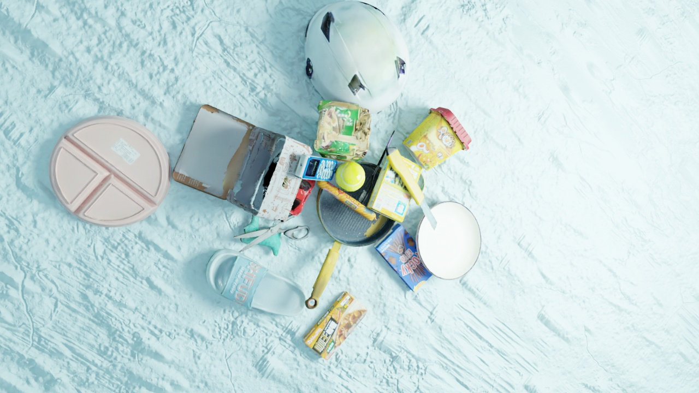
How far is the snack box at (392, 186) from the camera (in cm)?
114.7
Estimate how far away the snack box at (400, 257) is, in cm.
122.5
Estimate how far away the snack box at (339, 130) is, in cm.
108.9
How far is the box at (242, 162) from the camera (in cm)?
105.7
